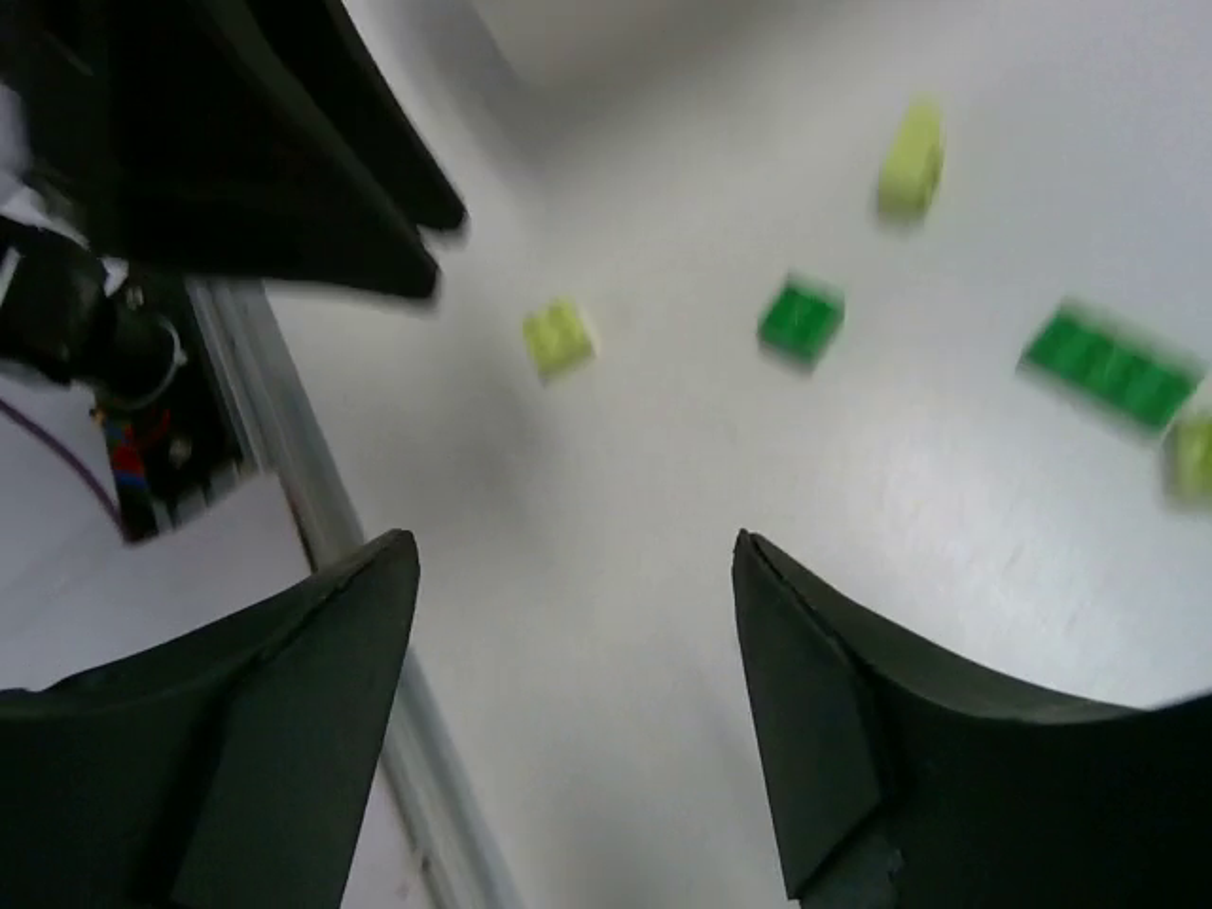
Tell which is farther away: the dark green lego seen at <1087, 351> or the pale yellow-green plastic brick seen at <557, 336>.
A. the dark green lego
B. the pale yellow-green plastic brick
B
To pick up the pale yellow-green plastic brick seen at <557, 336>, how wide is it across?
A. 3.5 cm
B. 9.7 cm
C. 5.8 cm
A
Please give distance of the pale yellow-green plastic brick seen at <557, 336> from the dark green lego seen at <1087, 351>.
A. 25.6 cm
B. 11.8 cm
A
